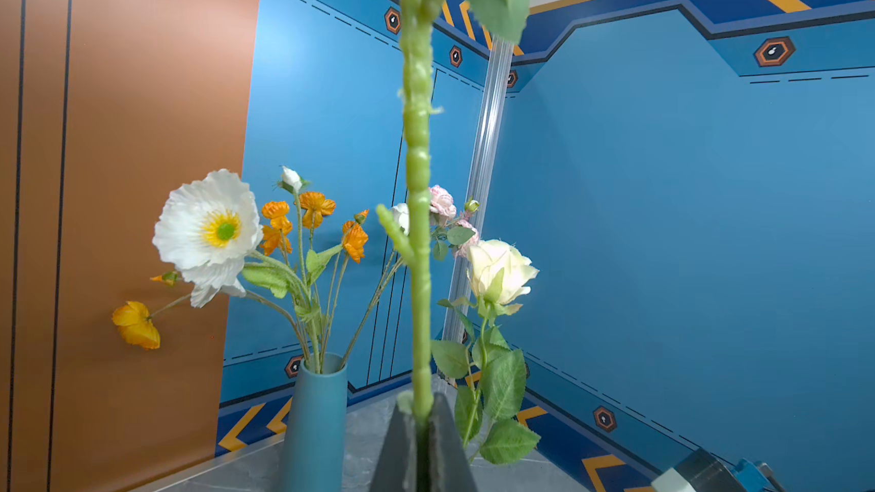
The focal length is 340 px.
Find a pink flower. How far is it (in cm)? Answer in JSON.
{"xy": [442, 203], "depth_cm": 62.2}
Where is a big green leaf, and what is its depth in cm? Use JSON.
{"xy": [511, 441], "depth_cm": 27.4}
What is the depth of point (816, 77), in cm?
51.7
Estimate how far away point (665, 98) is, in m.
0.656
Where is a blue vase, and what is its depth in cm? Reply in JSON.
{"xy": [310, 466], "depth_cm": 49.4}
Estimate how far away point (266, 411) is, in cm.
66.8
